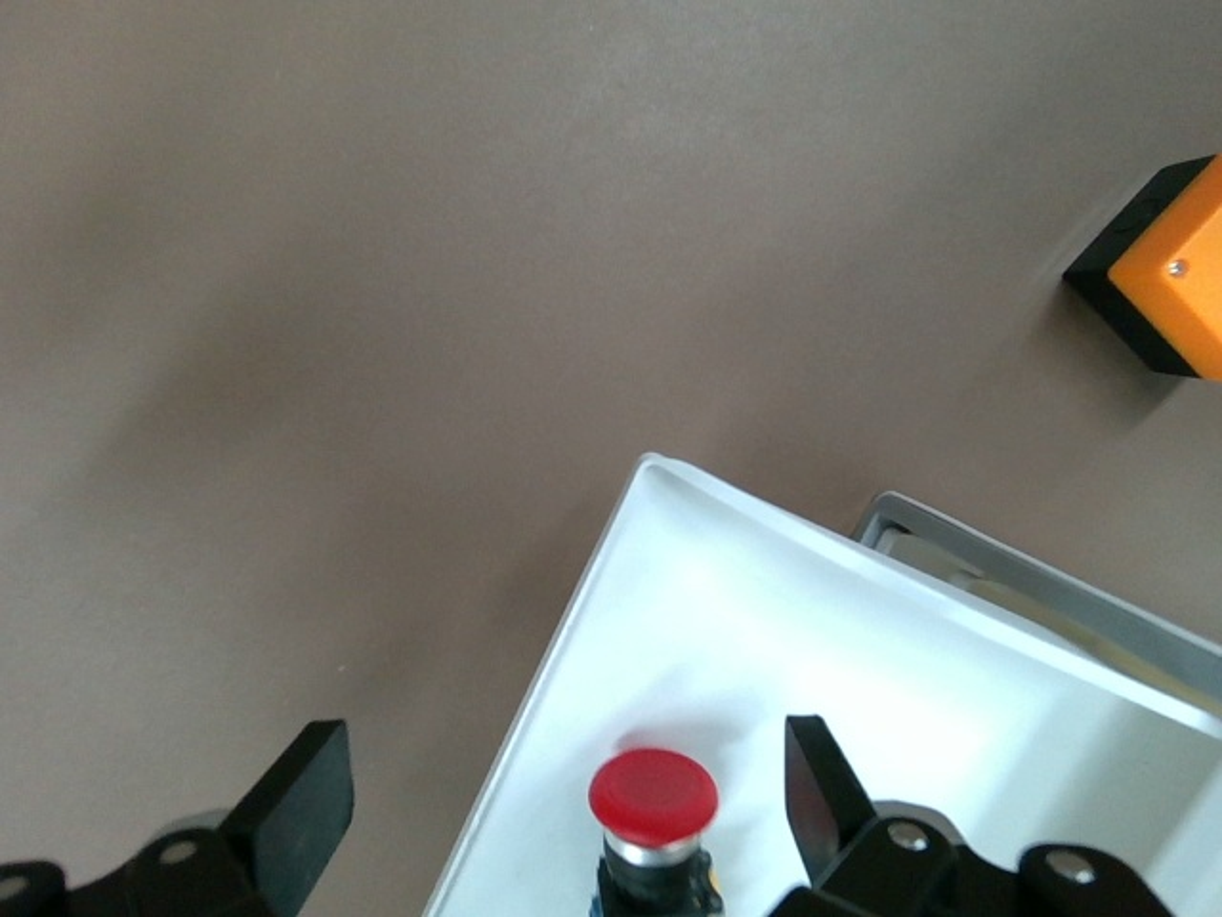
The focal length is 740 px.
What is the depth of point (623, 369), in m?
0.36
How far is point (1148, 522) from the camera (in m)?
0.40
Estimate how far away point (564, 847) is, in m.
0.25
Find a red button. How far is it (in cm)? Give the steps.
Position in the image: (652, 793)
Opposite edges: (589, 798), (716, 798)
Span in pixels = 716 - 589 = 127 px
Physical span ≈ 3.9 cm
Distance from the camera = focal length · physical span / span in pixels = 740 · 3.9 / 127 = 22.7 cm
